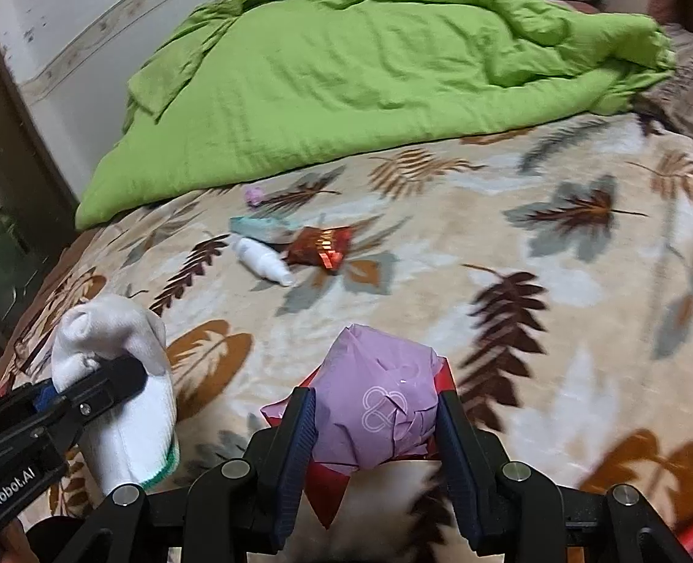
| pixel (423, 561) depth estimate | 16.1 cm |
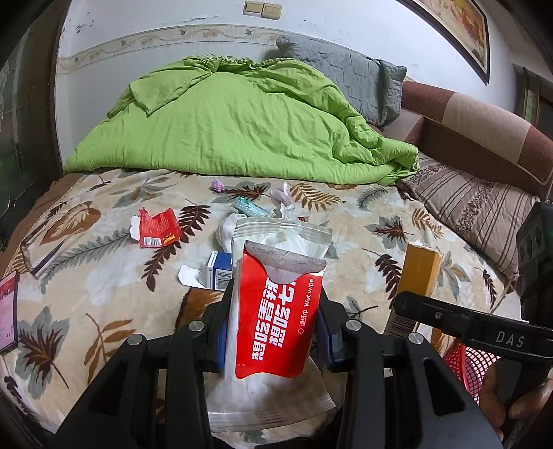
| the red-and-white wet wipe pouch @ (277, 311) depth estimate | 8.9 cm |
